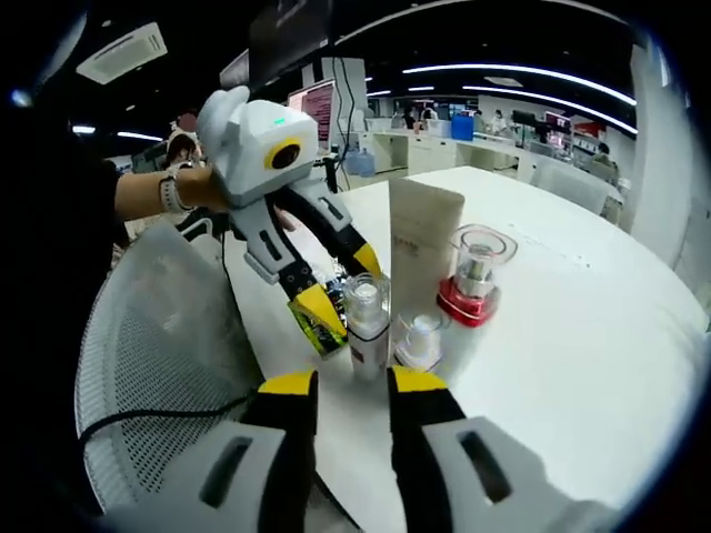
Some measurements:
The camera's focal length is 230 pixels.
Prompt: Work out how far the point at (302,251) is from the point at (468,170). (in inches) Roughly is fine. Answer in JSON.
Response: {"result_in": 36}

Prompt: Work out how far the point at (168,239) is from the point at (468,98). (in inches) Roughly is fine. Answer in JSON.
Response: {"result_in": 252}

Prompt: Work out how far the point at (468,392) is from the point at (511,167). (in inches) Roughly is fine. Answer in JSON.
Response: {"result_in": 217}

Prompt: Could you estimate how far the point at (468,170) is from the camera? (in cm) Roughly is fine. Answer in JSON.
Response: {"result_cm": 95}

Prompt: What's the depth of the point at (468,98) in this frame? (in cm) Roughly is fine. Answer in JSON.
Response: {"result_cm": 411}

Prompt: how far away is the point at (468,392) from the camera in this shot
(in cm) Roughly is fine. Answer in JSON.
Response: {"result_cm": 19}

